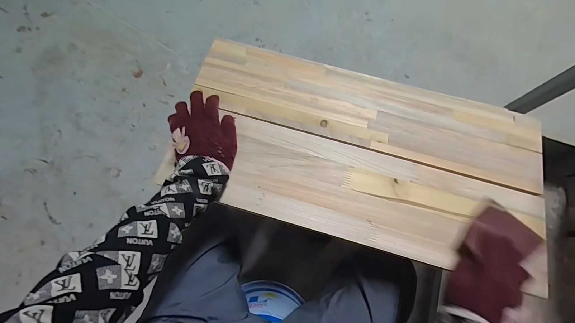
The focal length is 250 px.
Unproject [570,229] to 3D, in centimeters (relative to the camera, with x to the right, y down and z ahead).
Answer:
(73.4, 17.5, 65.5)

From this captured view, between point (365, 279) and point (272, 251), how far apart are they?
39.7cm

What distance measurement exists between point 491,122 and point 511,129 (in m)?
0.038

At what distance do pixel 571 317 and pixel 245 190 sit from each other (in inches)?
33.17

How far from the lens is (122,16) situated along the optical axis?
113.5 cm

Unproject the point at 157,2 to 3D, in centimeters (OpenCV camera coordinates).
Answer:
(-61.2, -74.9, 119.1)

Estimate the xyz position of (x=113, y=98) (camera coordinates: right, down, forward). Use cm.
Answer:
(-65.1, -23.7, 94.6)

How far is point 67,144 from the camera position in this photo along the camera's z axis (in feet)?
2.877

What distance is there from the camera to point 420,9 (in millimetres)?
1099

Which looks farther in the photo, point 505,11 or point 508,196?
point 505,11

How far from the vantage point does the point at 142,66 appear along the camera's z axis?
1.002 meters

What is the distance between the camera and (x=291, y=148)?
44.4 centimetres

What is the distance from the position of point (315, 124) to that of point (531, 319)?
2.266 feet

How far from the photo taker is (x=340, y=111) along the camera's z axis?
0.464 meters

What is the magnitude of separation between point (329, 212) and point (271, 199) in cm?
9.7

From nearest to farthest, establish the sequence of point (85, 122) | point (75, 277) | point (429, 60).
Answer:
1. point (75, 277)
2. point (85, 122)
3. point (429, 60)

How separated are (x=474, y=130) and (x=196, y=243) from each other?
0.576 m

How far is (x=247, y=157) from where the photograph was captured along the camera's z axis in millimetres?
431

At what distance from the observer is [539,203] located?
425mm

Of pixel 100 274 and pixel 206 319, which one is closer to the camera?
pixel 100 274

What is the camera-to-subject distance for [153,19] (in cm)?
115.4

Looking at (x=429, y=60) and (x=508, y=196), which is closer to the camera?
(x=508, y=196)

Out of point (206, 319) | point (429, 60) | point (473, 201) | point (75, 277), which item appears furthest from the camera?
point (429, 60)
